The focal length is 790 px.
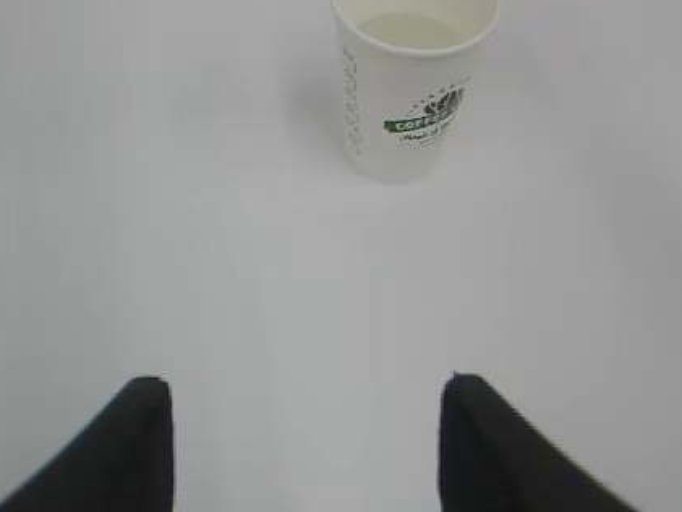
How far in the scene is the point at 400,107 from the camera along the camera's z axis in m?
0.41

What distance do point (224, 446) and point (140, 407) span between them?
290mm

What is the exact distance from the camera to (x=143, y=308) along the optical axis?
42.0cm

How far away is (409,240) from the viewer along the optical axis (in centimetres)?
45.6

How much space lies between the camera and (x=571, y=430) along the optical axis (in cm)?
39.6

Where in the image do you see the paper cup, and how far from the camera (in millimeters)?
(412, 64), 378 millimeters

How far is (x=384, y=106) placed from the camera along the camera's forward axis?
16.19 inches

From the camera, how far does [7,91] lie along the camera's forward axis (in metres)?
0.50

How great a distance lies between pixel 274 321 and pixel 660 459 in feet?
0.64

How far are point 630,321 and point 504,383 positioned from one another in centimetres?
8.0

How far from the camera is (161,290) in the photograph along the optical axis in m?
0.43

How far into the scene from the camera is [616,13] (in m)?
0.57

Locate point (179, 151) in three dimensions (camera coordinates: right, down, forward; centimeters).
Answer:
(-9.9, -6.4, 48.1)

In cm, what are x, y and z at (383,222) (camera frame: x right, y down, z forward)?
(2.4, -1.9, 46.2)

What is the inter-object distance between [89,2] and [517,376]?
0.39m
